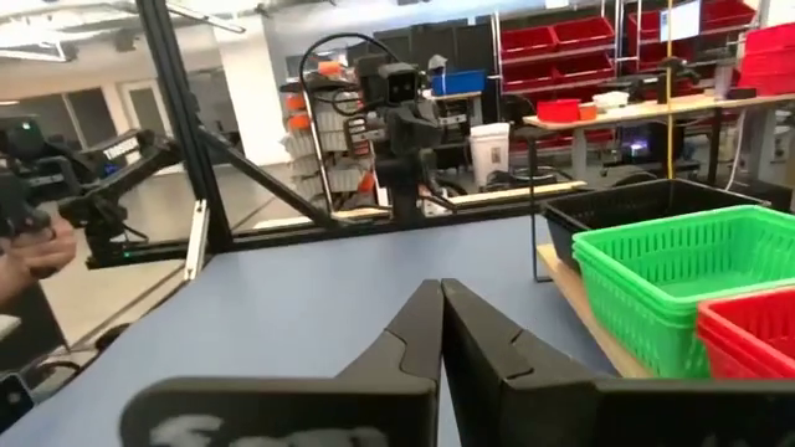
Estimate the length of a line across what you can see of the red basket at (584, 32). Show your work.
True size: about 51.9 cm
Edges: (555, 38), (613, 28)
Size in the image = sqrt((613 - 555)^2 + (38 - 28)^2) = 59 px
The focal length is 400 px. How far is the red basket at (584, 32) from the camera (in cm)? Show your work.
Distance from the camera = focal length * true size / size in the image = 400 * 51.9 / 59 = 351.9 cm
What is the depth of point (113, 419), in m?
0.38
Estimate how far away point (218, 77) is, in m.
3.99
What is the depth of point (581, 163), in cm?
276.3
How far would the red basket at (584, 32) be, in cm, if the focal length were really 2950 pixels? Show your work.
Distance from the camera = focal length * true size / size in the image = 2950 * 51.9 / 59 = 2595.0 cm
